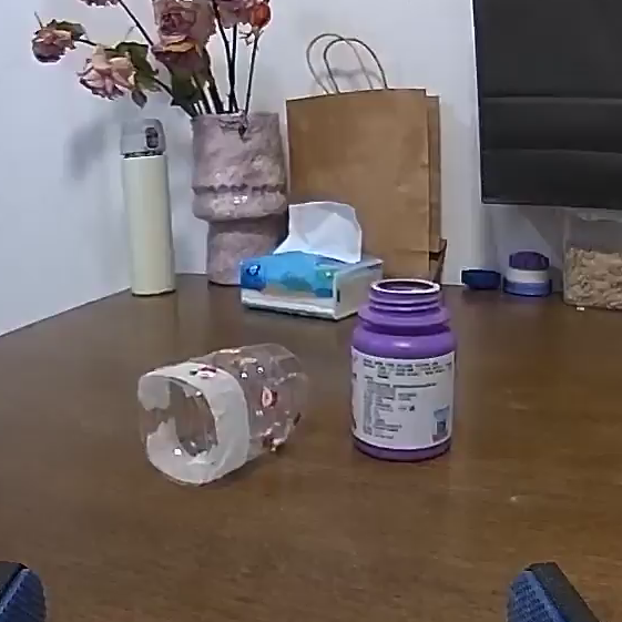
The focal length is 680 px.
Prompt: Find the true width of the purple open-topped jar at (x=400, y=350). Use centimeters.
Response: 5.9 centimeters

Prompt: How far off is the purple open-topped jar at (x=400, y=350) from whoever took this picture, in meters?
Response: 0.372 meters

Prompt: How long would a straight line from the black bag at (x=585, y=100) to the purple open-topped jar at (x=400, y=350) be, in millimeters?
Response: 484 millimeters

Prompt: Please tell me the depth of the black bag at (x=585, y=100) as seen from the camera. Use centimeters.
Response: 64.9 centimeters

